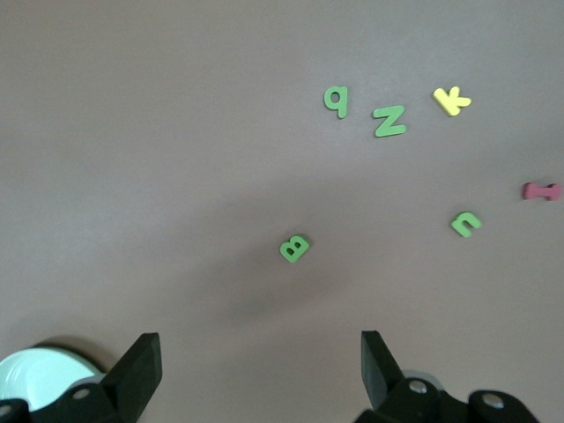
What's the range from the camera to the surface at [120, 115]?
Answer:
Approximately 40.5 centimetres
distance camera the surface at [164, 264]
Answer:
Approximately 43.5 centimetres
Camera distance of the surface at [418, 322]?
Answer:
Approximately 40.6 centimetres
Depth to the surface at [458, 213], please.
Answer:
Approximately 37.7 centimetres
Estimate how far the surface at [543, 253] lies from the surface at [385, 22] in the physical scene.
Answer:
Approximately 30.3 centimetres
